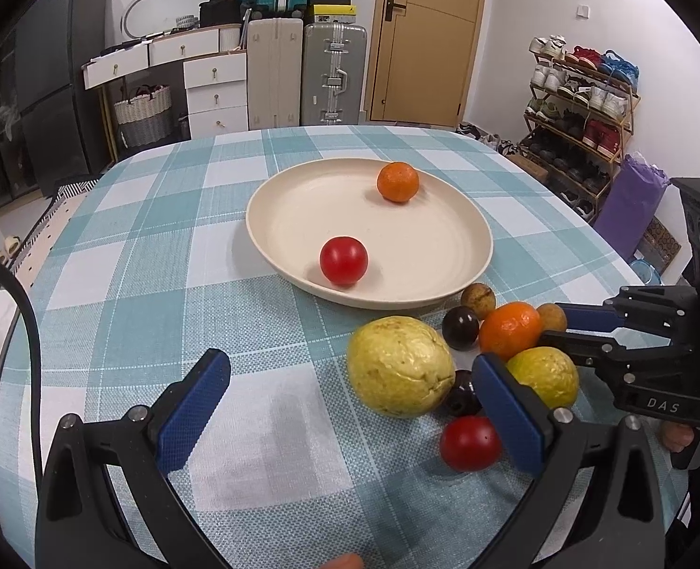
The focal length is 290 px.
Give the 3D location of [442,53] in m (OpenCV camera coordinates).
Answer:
(0.801, -1.954, 1.798)

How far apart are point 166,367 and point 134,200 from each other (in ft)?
0.877

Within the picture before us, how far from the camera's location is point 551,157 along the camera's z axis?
1.399 meters

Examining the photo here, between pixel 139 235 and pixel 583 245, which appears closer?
pixel 139 235

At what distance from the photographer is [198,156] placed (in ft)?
1.283

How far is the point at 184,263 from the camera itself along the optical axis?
231 mm

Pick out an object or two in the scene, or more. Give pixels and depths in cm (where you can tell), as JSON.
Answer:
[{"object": "wooden door", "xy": [424, 42], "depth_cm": 170.9}, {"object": "shoe rack", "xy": [580, 113]}, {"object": "red tomato", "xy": [469, 443], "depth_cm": 12.4}, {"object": "orange", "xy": [397, 182], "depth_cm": 29.7}, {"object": "teal checked cloth", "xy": [169, 254], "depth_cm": 23.6}, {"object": "cream plate", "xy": [282, 203], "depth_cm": 28.7}]

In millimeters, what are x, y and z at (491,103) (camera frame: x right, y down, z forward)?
(1258, -1580, 1978)

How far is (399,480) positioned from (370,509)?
0.077 ft

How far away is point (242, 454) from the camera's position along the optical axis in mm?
135

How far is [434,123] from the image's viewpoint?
2.326m

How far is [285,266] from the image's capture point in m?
0.232

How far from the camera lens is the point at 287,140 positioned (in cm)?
44.9

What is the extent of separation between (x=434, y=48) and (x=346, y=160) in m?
2.416

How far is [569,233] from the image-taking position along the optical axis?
0.337 metres

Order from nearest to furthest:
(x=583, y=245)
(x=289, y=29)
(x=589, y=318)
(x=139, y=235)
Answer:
(x=589, y=318), (x=139, y=235), (x=583, y=245), (x=289, y=29)

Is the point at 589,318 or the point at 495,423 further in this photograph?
the point at 589,318

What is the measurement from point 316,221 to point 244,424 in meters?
0.198
